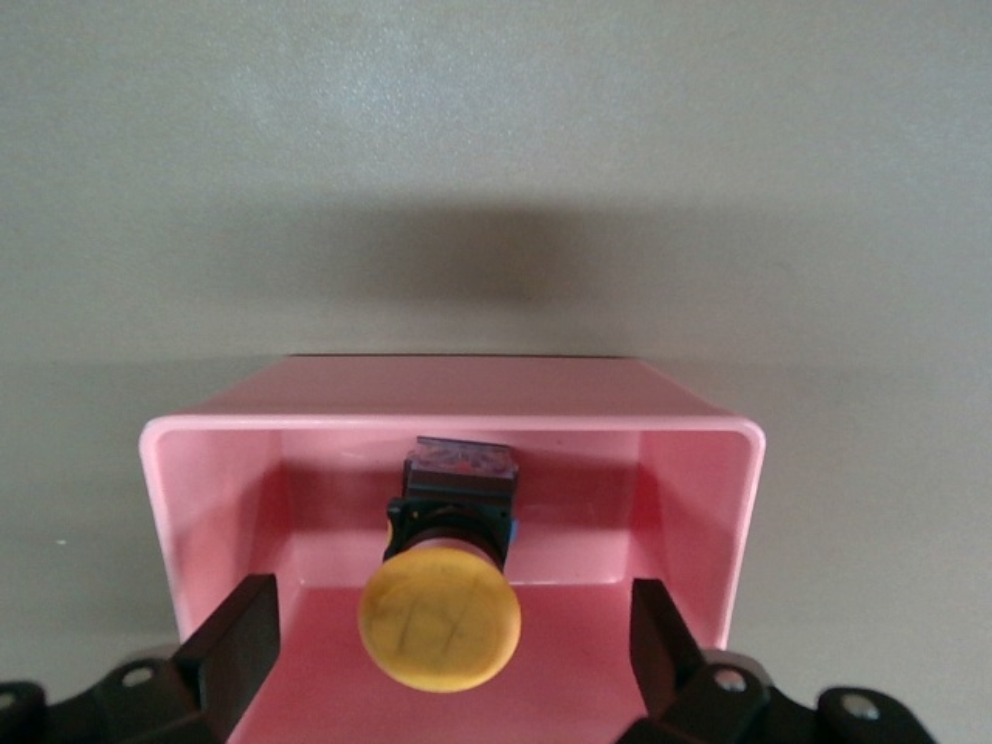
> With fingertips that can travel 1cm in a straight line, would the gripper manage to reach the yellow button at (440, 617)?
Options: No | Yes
No
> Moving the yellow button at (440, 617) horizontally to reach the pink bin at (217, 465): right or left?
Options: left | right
left
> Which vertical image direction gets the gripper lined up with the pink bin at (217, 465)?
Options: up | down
up
